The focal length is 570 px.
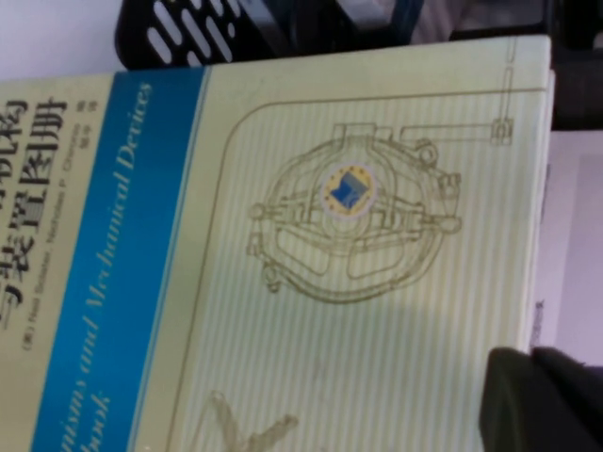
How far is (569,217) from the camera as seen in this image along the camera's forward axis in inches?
7.79

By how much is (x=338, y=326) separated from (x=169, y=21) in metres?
0.192

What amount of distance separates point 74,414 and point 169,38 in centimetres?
17.3

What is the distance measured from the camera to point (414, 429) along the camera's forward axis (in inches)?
4.83

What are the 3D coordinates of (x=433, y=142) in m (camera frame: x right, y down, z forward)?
(0.031, -0.022, 0.134)

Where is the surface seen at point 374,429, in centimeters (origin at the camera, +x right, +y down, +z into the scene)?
(1.6, 4.2, 12.6)

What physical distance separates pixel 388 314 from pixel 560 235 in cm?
9.9

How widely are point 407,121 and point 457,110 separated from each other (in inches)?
0.46

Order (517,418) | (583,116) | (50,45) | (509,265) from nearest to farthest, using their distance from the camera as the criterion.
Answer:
(517,418), (509,265), (583,116), (50,45)

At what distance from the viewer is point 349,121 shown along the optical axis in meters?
0.146

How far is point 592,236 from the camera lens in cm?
19.3

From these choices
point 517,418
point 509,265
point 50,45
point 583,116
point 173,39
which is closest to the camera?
point 517,418

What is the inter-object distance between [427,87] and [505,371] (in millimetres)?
69

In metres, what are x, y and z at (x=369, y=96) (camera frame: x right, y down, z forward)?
(0.018, -0.036, 0.144)

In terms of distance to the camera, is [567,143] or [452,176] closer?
[452,176]

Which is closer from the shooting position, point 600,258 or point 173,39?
point 600,258

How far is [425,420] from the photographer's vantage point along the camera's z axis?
4.80 inches

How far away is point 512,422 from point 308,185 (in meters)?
0.076

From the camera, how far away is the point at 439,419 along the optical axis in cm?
12.1

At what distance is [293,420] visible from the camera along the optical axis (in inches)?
5.33

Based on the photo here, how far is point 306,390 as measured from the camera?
135 millimetres

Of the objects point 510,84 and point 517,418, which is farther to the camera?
point 510,84

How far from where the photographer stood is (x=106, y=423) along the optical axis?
0.166 m
